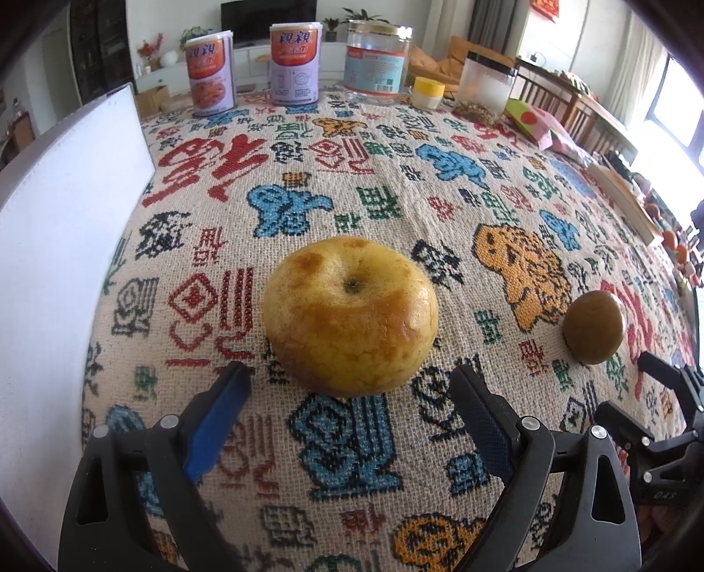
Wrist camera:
> Distance of the plastic container at (486,86) from the lens?
The plastic container at (486,86) sits about 0.287 metres away.
> Quick check: width of the yellow apple at (350,315)?
Best guess: 0.062 metres.
> How far is the plastic container at (486,86) away from the yellow-lidded pot at (429,90)?
approx 0.100 metres
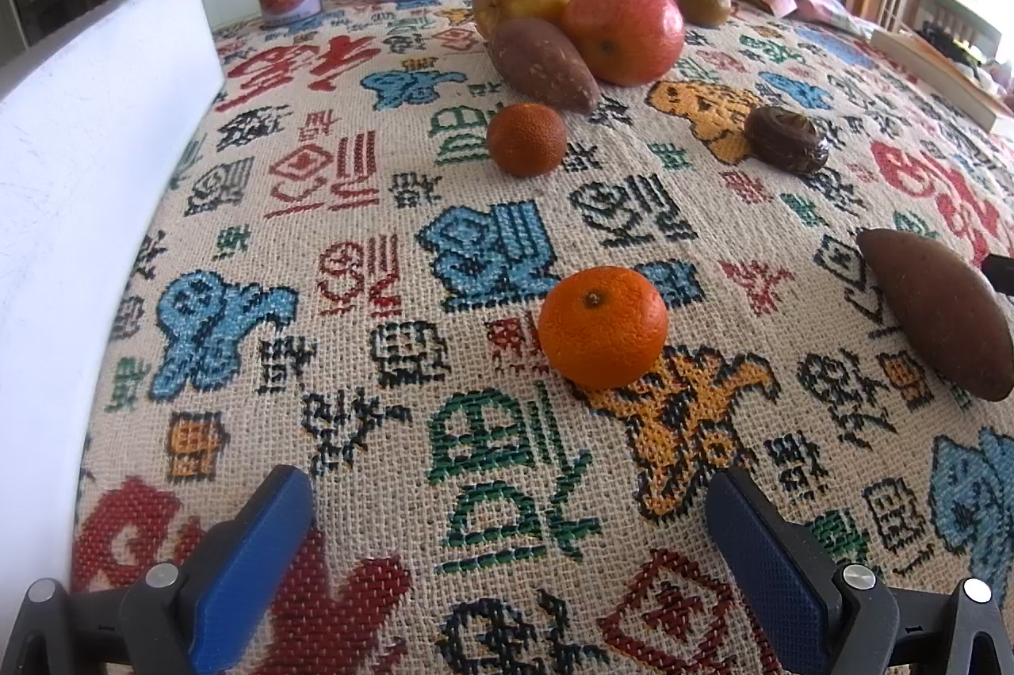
> Distance of the bright orange tangerine at (603,326) from the lens?
The bright orange tangerine at (603,326) sits about 0.115 metres away.
> Quick check: width of the bright orange tangerine at (603,326)?
Best guess: 0.033 metres.
> How far is the dark brown taro bulb at (786,140) away from the woven patterned tablecloth at (431,223)?
approx 0.164 metres
